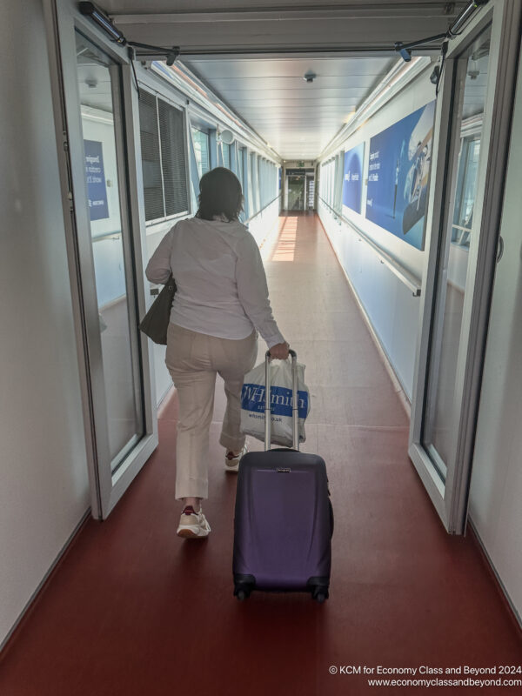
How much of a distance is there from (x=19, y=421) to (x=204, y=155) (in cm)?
539

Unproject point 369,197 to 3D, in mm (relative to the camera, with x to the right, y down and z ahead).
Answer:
(1416, -1973, 6789)

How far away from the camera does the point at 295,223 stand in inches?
863

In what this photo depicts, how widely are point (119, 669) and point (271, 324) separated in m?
1.43

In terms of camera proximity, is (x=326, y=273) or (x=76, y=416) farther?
(x=326, y=273)

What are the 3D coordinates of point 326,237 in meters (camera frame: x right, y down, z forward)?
(2.08, -3.51, 16.45)

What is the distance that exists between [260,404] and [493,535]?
1.17 metres

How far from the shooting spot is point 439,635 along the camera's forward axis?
196cm

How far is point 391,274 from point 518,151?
301 centimetres

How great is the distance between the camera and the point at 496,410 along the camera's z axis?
90.5 inches

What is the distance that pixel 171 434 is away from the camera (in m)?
3.60

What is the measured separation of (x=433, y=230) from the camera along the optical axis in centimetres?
282

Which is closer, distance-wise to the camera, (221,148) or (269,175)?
(221,148)

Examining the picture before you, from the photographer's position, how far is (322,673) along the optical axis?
1805 mm

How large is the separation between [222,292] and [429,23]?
5.16 ft

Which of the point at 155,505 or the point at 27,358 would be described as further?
the point at 155,505

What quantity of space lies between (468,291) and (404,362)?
218 cm

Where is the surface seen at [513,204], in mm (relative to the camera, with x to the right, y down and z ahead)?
(1043, -590, 2143)

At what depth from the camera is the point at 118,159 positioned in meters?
2.81

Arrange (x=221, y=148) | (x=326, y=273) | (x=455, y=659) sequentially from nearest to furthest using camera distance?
(x=455, y=659)
(x=221, y=148)
(x=326, y=273)

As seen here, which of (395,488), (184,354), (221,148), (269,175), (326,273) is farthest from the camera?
(269,175)

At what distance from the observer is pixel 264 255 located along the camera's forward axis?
1227cm

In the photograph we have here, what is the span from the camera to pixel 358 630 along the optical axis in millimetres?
1985
